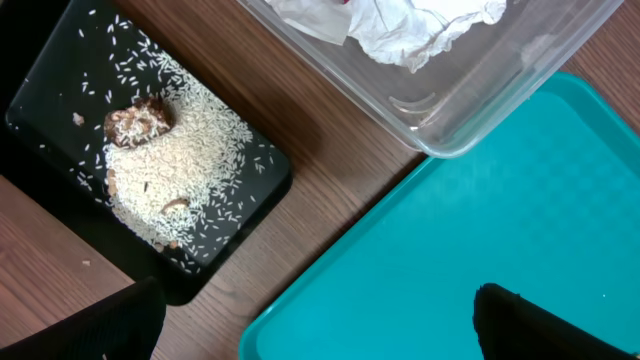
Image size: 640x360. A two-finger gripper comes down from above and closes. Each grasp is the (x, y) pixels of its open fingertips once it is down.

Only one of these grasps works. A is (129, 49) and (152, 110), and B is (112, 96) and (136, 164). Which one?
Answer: B

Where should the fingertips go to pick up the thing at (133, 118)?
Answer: [[131, 96], [155, 153]]

